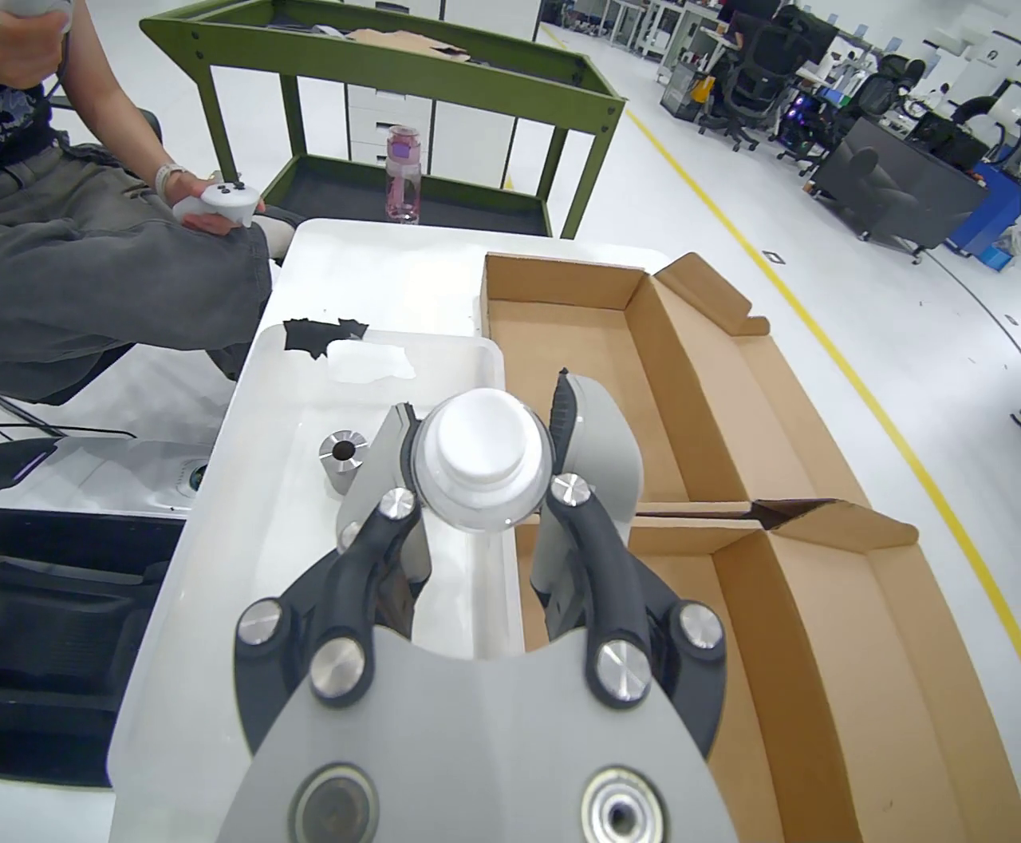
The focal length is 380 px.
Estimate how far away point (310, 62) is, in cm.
51.4
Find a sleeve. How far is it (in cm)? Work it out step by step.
Pixel: (344, 465)
Endpoints: (329, 480), (351, 431)
Size in pixels = √((351 − 329)² + (480 − 431)²) = 54 px
Actual size ≈ 4.2 cm
Distance = focal length × actual size / size in pixels = 380 × 4.2 / 54 = 29.6 cm
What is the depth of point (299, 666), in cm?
6.6
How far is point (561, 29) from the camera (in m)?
4.62
